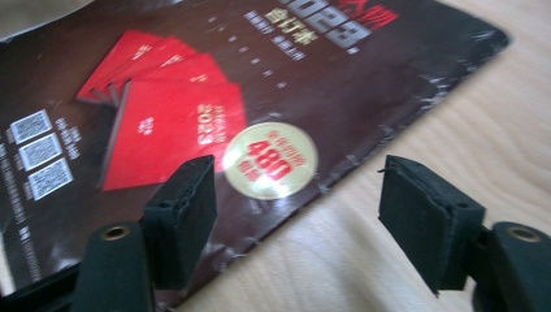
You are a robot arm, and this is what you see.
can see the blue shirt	0
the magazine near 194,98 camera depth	6.1 in
